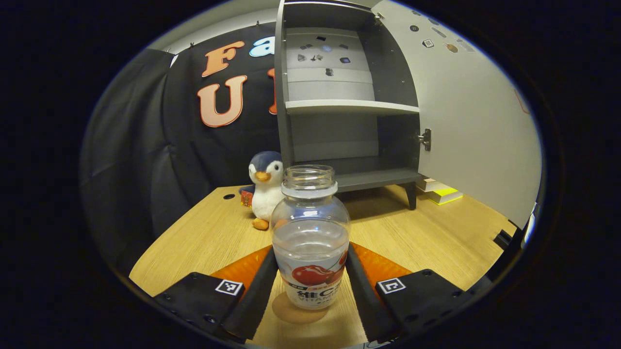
Input: Distance, pixel [308, 68] to pixel [220, 201]? Measure in centimeters. A rough figure will do. Number only.
Output: 74
Input: Distance, the table at [203, 237] to pixel [364, 142]? Measure in centimeters. A rough figure will do. Number only.
Output: 66
Input: Distance, pixel [312, 74] to pixel [400, 214]? Measure in centimeters. A rough figure will do. Number only.
Output: 65
